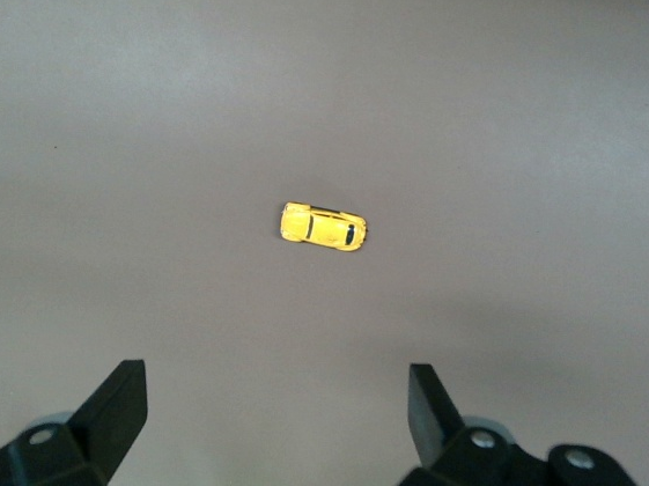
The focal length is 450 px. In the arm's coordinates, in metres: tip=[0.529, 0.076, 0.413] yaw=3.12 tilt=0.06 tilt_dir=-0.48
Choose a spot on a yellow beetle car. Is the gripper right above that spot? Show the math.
Yellow beetle car: at (314, 225)
Going straight down, the gripper lands at: (316, 232)
Error right in the image ~ -0.003 m
Error up in the image ~ 0.009 m
Image right, in the arm's axes = (cos(yaw), sin(yaw)) = (cos(3.12), sin(3.12)) = (-1.000, 0.022)
Image up, in the arm's axes = (-sin(yaw), cos(yaw)) = (-0.022, -1.000)
Move = error right * image right + error up * image up = -0.003 * (-1.000, 0.022) + 0.009 * (-0.022, -1.000) = (0.003, -0.009) m
New position = tip + move = (0.529, 0.076) + (0.003, -0.009) = (0.532, 0.067) m
Distance to move = sqrt(0.003**2 + (-0.009)**2) = 0.009 m
Lined up (within 0.02 m)? 0.009 < 0.02, so yes
